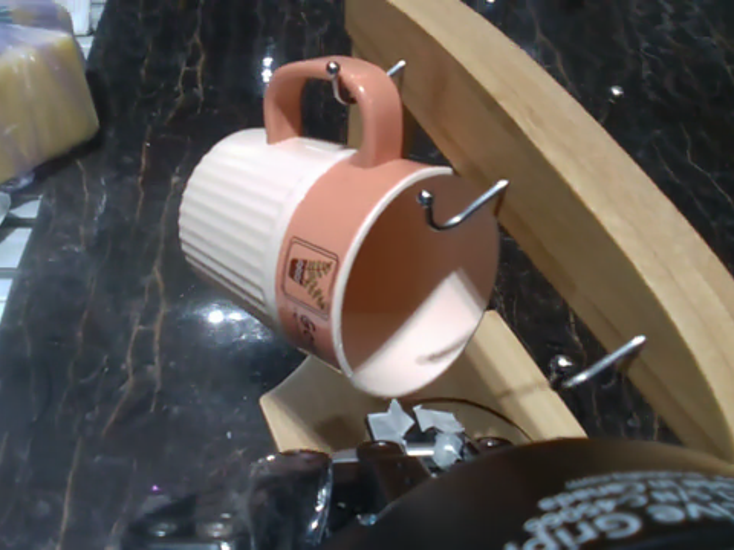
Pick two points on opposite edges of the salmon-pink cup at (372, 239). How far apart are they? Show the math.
Actual size ≈ 12.2 cm
Edge pixels: (243, 132), (475, 325)
Size in the image = √((475 − 243)² + (325 − 132)²) = 302 px
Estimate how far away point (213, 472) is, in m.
0.359
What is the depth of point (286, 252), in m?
0.234
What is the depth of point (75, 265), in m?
0.447
